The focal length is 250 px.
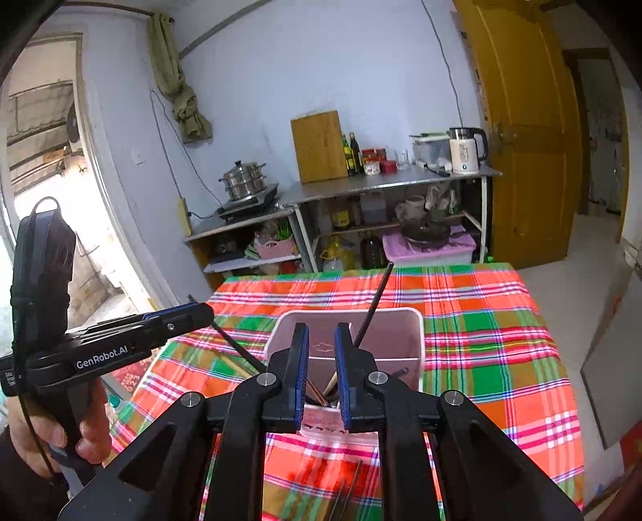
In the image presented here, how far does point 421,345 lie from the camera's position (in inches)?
7.53

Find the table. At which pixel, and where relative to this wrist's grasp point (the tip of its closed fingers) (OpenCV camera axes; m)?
(501, 360), offset (0.254, 0.092, 0.129)

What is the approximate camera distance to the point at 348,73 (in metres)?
1.189

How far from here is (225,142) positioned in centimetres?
150.8

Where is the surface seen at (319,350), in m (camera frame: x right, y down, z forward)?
(0.000, 0.099, 0.288)

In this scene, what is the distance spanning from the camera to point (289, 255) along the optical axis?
1378mm

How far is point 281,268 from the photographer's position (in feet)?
5.559

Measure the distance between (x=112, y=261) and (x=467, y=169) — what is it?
2807 mm

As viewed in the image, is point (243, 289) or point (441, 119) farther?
point (441, 119)

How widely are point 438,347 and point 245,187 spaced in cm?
133.4

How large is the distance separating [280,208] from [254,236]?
282mm

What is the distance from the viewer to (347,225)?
158.7 centimetres

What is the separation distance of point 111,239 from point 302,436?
83.90 inches

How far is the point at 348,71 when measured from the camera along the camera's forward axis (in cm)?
117.7

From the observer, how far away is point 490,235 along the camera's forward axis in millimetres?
1255

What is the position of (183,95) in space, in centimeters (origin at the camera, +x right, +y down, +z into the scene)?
(-94.1, -120.7, 120.1)

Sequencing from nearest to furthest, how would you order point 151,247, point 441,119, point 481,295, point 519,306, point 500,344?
point 500,344 → point 519,306 → point 481,295 → point 151,247 → point 441,119

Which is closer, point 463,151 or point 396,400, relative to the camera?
point 396,400
